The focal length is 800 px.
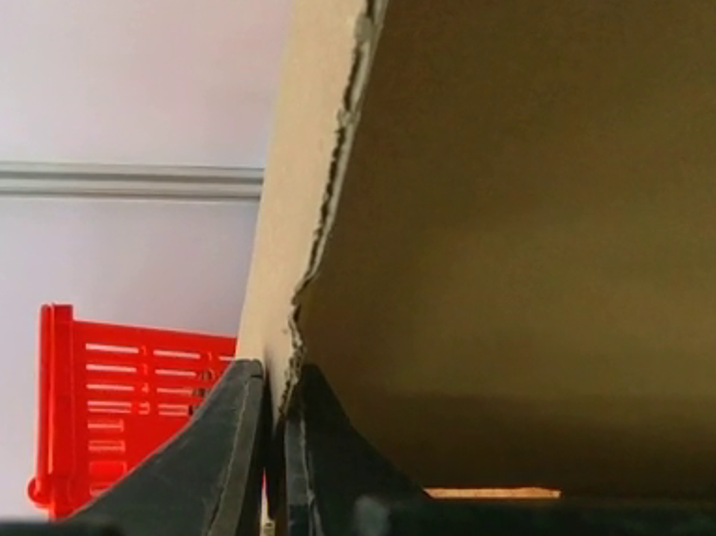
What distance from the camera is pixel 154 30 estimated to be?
62.5 centimetres

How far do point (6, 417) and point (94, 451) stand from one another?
33.3cm

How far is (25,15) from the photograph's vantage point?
586 millimetres

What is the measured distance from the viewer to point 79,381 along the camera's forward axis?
0.54 meters

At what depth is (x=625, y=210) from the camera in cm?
18.3

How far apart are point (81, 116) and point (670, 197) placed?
2.221ft

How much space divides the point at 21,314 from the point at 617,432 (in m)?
0.72

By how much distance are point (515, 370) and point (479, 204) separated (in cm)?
6.5

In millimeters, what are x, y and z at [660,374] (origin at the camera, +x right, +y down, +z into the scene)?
(84, 30, 233)

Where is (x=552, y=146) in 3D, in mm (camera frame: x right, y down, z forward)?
(38, -24, 164)

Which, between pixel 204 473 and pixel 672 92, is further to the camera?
pixel 672 92

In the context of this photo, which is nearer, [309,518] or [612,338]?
[309,518]

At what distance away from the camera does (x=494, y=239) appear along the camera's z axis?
18.2cm

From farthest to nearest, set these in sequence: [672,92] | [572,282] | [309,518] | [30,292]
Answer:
[30,292] → [572,282] → [672,92] → [309,518]

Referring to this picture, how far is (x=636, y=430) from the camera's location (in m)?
0.26

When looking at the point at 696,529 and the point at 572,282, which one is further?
the point at 572,282

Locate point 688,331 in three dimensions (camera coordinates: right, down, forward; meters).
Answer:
(0.086, 0.017, 0.221)

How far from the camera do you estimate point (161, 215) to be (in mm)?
911

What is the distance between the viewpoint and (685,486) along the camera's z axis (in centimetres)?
29.2

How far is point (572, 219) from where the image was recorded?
182 millimetres

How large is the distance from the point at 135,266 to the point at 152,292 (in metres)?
0.04

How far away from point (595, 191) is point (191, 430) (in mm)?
108

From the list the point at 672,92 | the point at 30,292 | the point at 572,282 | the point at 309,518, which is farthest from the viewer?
the point at 30,292
